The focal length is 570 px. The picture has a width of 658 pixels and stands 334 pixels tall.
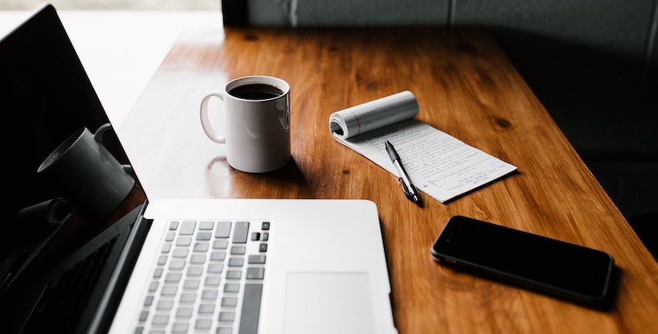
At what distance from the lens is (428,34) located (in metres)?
1.42

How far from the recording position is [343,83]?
1.13 metres

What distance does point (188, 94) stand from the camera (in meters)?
1.08

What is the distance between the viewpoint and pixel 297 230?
2.27 ft

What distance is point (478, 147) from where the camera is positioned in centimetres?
91

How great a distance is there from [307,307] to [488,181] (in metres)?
0.36

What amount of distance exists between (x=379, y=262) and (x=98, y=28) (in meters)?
1.59

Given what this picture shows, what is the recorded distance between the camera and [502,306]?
59cm

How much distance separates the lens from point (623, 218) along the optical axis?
73 cm

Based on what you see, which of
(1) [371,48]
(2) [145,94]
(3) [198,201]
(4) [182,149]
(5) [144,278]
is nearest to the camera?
(5) [144,278]

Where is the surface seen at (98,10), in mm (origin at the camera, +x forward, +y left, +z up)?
(1829, 742, 505)

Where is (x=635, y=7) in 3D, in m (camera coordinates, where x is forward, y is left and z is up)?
(1.47, -0.80, 0.41)

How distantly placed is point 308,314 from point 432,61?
83 cm

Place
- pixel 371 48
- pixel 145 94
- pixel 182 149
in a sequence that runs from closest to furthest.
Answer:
pixel 182 149 → pixel 145 94 → pixel 371 48

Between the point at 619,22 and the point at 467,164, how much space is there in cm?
93

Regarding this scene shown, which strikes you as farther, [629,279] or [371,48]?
[371,48]

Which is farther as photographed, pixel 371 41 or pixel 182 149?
pixel 371 41

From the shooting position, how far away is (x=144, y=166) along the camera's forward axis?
841 mm

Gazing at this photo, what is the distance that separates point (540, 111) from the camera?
1.03m

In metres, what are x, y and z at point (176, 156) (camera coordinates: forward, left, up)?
(0.87, 0.23, 0.02)

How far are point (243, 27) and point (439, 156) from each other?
0.79 metres

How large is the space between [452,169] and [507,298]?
0.27 meters
